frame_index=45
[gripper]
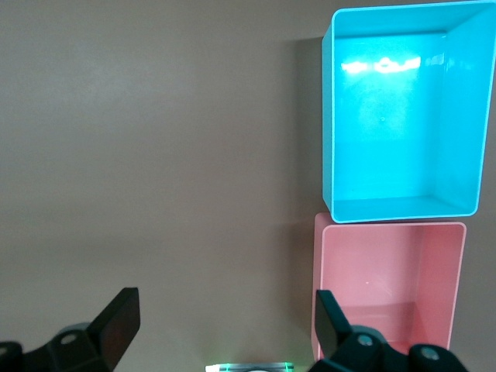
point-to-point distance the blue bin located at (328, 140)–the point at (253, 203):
17.1 centimeters.
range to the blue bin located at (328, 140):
45.4 centimeters.
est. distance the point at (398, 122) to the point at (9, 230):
72.6 centimeters.
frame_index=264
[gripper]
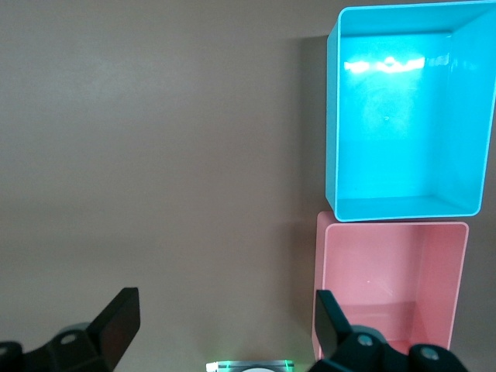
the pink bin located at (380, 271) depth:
57.7 centimeters.
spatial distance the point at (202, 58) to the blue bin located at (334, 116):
22.5 centimeters.
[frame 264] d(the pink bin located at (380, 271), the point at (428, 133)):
27.0 centimeters.
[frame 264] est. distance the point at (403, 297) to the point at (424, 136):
31.5 centimeters.
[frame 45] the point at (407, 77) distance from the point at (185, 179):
41.7 centimeters.
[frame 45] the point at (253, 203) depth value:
53.5 centimeters.
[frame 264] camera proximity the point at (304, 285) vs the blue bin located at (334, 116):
The blue bin located at (334, 116).
